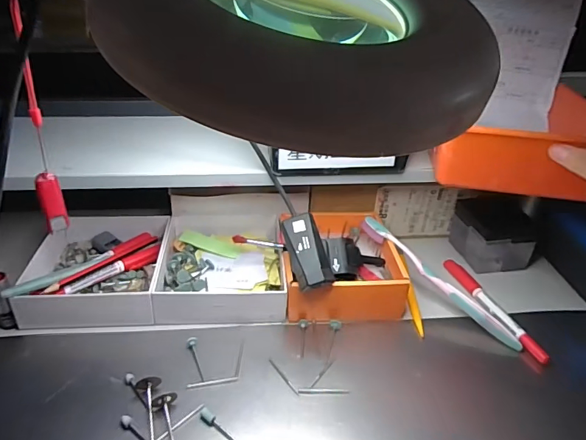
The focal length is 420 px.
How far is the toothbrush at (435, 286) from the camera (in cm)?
44.0
